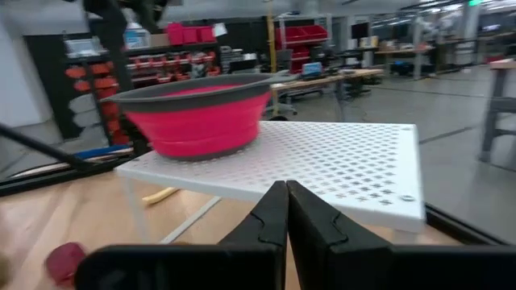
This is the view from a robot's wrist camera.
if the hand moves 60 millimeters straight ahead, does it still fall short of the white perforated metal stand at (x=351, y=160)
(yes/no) yes
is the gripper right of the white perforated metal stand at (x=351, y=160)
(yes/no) no
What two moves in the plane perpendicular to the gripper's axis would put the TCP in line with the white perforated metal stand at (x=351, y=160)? right by 82 millimeters / down by 50 millimeters
